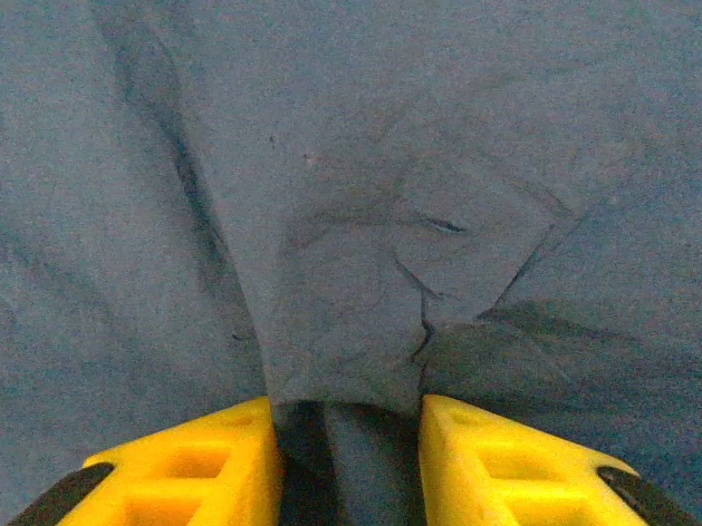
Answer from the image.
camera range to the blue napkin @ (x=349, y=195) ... 0.087 metres.
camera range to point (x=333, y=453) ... 0.089 metres.
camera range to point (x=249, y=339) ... 0.095 metres.
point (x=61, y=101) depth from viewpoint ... 0.097 metres.
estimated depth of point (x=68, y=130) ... 0.098 metres.
